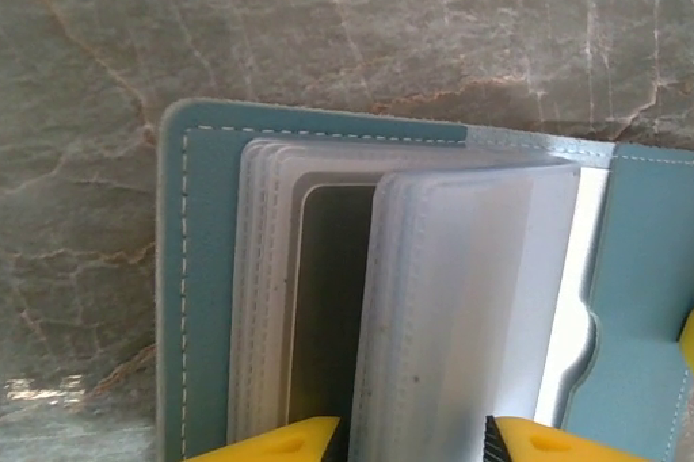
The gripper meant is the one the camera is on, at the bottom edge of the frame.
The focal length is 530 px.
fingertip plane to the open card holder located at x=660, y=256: 6 cm
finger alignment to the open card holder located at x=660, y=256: 7 cm to the right, then 1 cm up
